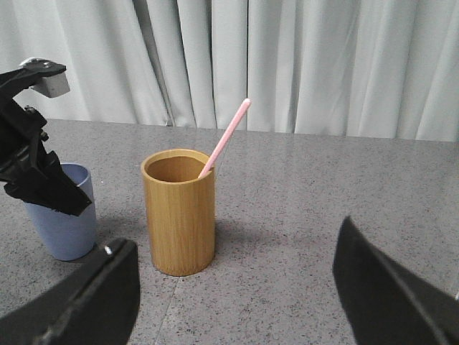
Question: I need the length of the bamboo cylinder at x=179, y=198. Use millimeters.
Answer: Around 150 mm.

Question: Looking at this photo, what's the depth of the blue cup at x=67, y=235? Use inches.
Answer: Around 16.4 in.

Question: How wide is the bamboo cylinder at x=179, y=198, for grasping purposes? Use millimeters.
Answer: Around 75 mm.

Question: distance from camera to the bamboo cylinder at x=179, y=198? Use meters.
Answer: Around 0.367 m.

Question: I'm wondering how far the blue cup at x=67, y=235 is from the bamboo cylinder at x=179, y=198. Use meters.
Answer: Around 0.153 m.

